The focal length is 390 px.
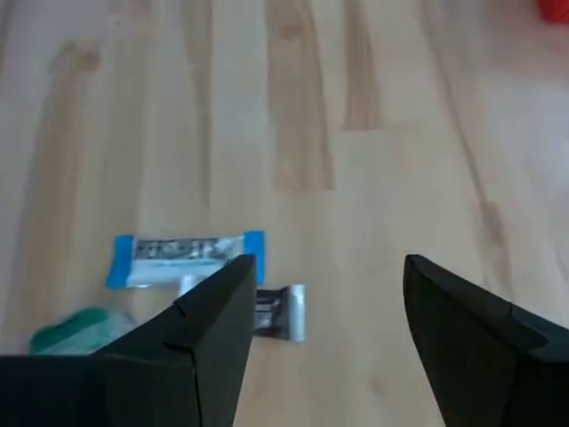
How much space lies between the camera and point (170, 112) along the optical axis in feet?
0.954

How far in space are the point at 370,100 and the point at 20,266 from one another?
0.867 ft

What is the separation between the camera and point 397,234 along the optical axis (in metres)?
0.253

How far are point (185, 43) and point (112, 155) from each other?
0.114 m

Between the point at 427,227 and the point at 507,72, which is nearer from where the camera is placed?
the point at 427,227

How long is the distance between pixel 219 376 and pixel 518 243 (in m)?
0.243

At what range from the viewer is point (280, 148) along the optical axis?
0.913 ft

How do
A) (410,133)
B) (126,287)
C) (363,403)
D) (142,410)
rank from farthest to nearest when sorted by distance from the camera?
(410,133) → (126,287) → (363,403) → (142,410)

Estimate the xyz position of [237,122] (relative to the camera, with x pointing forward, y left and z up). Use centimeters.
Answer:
(28.7, 3.4, 6.7)

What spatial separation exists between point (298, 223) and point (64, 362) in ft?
0.727

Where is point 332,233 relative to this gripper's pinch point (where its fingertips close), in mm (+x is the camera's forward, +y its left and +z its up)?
(145, -16, 5)

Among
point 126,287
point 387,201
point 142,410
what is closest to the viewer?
point 142,410

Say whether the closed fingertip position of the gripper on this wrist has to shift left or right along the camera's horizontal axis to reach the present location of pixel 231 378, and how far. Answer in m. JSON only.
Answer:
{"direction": "left", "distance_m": 0.027}

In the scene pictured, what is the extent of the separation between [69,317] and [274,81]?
0.214 meters

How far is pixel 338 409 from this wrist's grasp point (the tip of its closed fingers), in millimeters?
141

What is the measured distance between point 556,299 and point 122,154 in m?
0.305

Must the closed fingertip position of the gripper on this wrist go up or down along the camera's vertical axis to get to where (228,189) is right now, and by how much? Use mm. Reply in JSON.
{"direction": "up", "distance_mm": 35}

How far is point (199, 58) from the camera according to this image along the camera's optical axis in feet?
1.019

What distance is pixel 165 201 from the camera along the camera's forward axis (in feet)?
0.863

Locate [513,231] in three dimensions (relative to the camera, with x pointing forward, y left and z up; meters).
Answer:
(0.253, -0.155, -0.012)

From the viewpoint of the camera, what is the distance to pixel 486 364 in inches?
2.60

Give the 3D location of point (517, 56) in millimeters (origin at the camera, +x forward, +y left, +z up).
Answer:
(310, -195, 131)

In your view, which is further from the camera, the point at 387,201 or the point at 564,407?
the point at 387,201

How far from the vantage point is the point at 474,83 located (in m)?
0.300

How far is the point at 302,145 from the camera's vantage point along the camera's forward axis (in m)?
0.280

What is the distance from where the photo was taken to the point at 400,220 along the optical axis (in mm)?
257

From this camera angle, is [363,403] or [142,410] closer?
[142,410]
